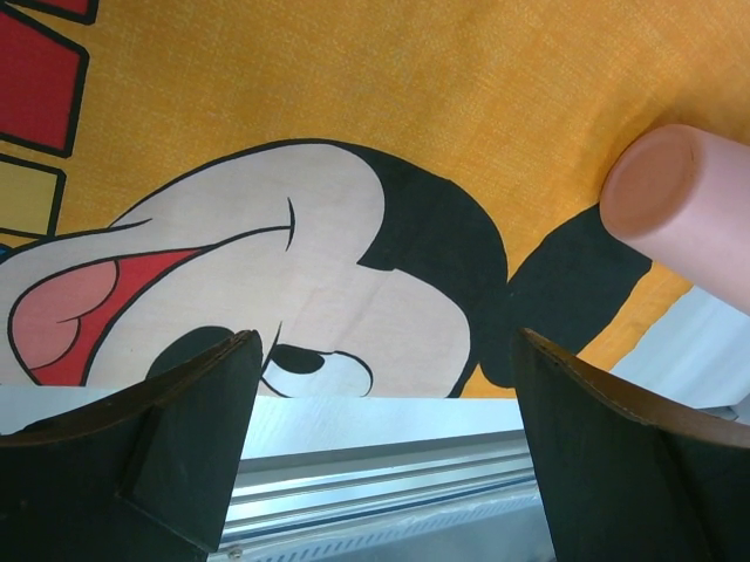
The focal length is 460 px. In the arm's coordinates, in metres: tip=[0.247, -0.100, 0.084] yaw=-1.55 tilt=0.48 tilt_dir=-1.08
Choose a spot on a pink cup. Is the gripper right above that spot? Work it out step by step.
Pink cup: pixel (675, 196)
Where the gripper would land: (318, 236)
Error right in the image ≈ 0.161 m
Error up in the image ≈ 0.007 m
Image right, in the arm's axes = (cos(yaw), sin(yaw)) = (cos(-1.55), sin(-1.55)) = (0.021, -1.000)
Image up, in the arm's axes = (-sin(yaw), cos(yaw)) = (1.000, 0.021)
Move = error right · image right + error up · image up = 0.161 · (0.021, -1.000) + 0.007 · (1.000, 0.021) = (0.010, -0.161) m
Target = tip + move = (0.247, -0.100) + (0.010, -0.161) = (0.257, -0.261) m
Length of the move = √(0.010² + (-0.161)²) = 0.161 m
Lined up (within 0.02 m)? 0.161 ≥ 0.02, so no
